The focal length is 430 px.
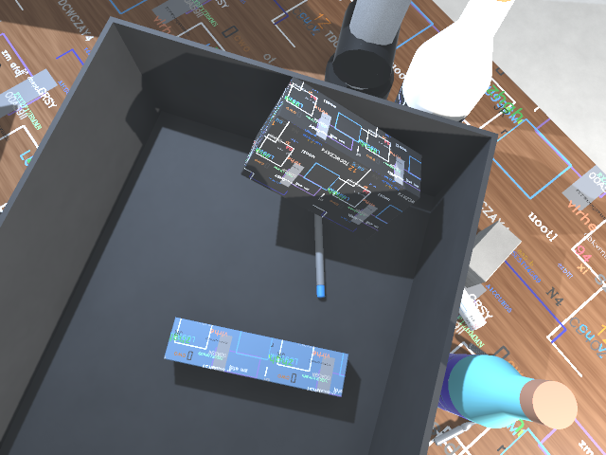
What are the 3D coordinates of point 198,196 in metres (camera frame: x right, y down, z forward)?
(-0.136, -0.040, 0.556)

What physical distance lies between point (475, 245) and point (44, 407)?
0.53m

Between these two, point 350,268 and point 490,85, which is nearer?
point 350,268

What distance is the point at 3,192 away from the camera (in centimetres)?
55.3

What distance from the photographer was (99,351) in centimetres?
50.1

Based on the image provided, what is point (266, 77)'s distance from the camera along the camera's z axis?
1.416ft

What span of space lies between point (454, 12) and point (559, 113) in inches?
18.99

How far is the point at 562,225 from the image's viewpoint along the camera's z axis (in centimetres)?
56.3

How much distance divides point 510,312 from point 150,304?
17.47 inches

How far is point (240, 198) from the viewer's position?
557mm

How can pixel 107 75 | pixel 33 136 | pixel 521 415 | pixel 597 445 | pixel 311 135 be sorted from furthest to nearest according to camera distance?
pixel 33 136
pixel 597 445
pixel 107 75
pixel 311 135
pixel 521 415

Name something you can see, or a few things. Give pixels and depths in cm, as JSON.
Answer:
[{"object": "box", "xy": [333, 162], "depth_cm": 40.6}, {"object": "pen", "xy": [319, 256], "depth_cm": 52.9}]

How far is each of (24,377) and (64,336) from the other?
0.186 feet

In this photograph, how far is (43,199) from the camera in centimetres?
41.0

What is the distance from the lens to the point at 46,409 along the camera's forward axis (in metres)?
0.48

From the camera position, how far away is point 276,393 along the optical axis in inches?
19.45

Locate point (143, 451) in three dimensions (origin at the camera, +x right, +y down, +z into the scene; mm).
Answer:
(-177, 249, 474)

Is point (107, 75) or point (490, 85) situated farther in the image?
point (490, 85)
